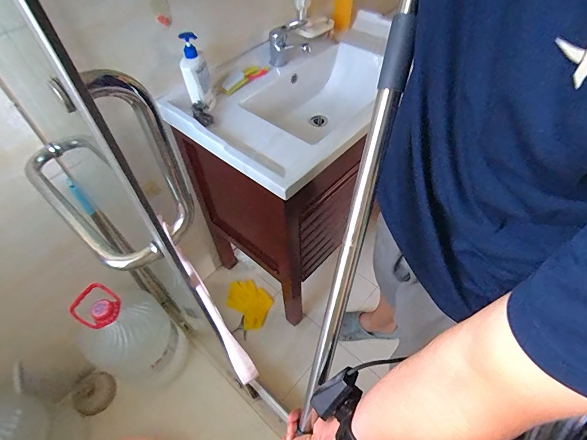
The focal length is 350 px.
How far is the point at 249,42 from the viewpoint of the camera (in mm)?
1056

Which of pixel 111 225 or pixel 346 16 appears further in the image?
pixel 346 16

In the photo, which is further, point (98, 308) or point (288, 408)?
point (288, 408)

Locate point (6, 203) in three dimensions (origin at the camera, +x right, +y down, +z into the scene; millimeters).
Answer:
(-638, -37, 775)

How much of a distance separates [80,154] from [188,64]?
0.340 m

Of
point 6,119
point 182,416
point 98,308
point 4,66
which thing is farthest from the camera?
point 182,416

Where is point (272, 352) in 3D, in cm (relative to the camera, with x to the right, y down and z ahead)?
(-7.9, 51.2, 134.5)

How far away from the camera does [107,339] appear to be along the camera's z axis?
106.0 centimetres

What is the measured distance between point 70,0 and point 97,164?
0.420 m

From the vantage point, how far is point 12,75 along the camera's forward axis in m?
0.713

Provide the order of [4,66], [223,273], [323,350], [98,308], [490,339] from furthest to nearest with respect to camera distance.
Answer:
[223,273] → [98,308] → [4,66] → [323,350] → [490,339]

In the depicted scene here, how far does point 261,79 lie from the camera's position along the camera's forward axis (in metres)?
1.056

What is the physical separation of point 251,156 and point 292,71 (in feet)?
1.453

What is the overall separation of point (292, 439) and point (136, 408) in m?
0.876

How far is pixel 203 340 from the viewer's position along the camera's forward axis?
126.4 cm

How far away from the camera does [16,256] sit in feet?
2.879

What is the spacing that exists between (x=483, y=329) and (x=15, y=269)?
1070 millimetres

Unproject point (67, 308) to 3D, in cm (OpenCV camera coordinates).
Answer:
(-66.7, 26.2, 103.0)

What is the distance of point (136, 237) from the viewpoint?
3.708ft

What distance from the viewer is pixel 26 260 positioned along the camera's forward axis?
0.904m

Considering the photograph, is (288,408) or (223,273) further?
(223,273)

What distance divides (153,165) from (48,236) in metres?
0.344

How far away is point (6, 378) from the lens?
951mm
